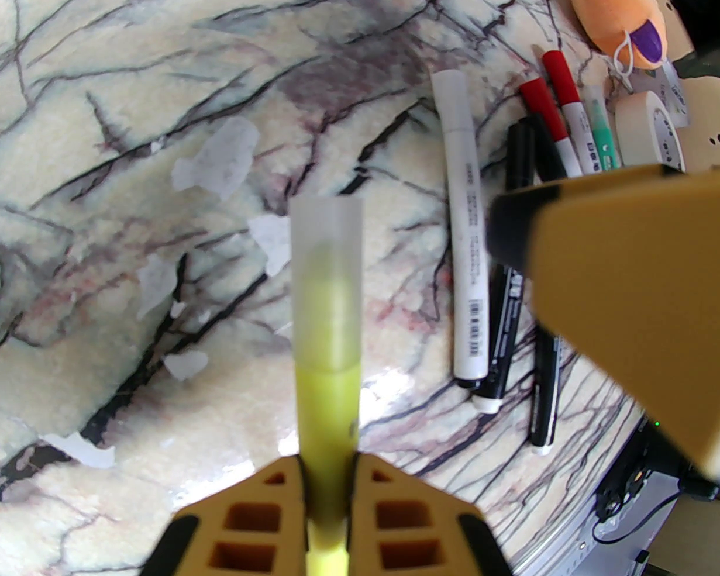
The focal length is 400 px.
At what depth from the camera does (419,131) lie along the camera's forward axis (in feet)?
0.53

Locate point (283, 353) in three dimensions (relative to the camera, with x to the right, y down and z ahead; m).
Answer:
(-0.028, 0.024, 0.140)

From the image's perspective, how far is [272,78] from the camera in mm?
133

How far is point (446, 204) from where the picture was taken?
0.17 metres

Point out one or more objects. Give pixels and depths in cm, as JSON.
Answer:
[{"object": "white marker", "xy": [467, 272], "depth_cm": 16.0}, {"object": "green cap", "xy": [604, 144], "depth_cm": 21.8}]

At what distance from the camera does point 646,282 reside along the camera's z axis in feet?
0.12

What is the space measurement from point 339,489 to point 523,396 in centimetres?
15.0

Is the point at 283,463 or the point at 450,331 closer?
the point at 283,463

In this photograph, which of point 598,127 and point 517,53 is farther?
point 598,127

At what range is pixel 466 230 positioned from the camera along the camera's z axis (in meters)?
0.16

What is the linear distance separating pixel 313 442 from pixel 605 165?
0.26 meters

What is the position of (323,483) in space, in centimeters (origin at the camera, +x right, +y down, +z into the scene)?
(-0.8, 4.5, 8.2)

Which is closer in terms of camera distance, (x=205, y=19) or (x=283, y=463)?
(x=283, y=463)

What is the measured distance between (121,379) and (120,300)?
28 millimetres

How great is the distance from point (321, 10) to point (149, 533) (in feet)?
0.78

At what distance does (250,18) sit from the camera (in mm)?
127

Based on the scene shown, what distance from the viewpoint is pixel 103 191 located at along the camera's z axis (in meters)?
0.11

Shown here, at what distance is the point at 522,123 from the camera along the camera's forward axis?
7.28 inches
